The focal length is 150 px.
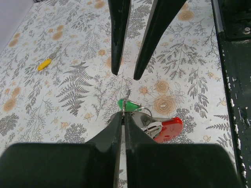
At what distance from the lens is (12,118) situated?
15.17 inches

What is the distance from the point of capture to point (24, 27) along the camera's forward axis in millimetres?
599

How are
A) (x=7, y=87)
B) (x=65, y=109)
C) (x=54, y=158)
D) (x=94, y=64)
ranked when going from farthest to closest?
(x=7, y=87) > (x=94, y=64) > (x=65, y=109) > (x=54, y=158)

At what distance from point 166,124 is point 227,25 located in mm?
305

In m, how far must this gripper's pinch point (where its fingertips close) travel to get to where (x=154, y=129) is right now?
0.048

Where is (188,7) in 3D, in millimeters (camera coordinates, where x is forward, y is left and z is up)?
(404, -166, 237)

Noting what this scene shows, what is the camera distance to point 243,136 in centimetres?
23.6

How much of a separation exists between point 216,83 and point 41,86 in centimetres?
42.4

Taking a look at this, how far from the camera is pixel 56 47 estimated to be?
0.479m

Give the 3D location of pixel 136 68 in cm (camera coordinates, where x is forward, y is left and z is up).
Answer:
(10.9, -0.7, 1.9)

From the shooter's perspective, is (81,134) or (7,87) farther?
(7,87)

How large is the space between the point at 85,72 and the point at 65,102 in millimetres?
90

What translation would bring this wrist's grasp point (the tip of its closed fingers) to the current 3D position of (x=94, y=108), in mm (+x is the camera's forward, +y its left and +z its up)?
(185, 68, -8)

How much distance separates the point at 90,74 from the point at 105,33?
146 mm

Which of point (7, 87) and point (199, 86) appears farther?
point (7, 87)

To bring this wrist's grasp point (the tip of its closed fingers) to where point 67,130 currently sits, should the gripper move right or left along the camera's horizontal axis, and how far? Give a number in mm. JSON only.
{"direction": "left", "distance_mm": 121}

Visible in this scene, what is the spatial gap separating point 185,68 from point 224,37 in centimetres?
11.5

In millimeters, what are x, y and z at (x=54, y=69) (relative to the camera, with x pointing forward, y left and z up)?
(431, 205, 74)

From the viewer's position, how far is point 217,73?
0.295 meters

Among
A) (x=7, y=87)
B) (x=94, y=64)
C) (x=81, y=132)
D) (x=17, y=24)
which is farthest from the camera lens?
(x=17, y=24)

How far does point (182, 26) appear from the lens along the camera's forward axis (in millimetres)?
379

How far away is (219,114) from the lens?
0.854 ft

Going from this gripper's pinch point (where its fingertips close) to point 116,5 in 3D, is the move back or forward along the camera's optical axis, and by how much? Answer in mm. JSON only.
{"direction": "back", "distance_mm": 66}

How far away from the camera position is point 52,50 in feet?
1.565

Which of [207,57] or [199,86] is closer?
[199,86]

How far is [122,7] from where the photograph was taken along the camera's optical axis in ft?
0.273

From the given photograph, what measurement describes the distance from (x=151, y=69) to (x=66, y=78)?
0.724 ft
